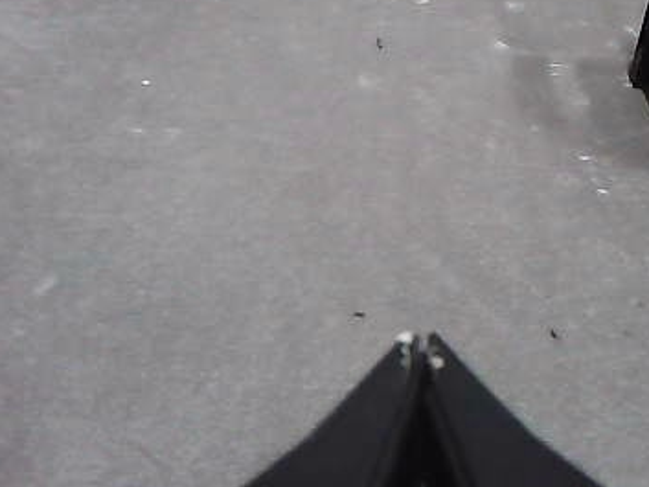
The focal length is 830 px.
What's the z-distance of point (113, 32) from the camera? Its depth is about 51.0 cm.
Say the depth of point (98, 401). 28.2 cm, roughly.
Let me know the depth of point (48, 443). About 26.9 cm.
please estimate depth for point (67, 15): 52.7 cm or so.
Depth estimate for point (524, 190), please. Close to 38.6 cm.
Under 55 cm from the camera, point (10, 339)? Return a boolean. True
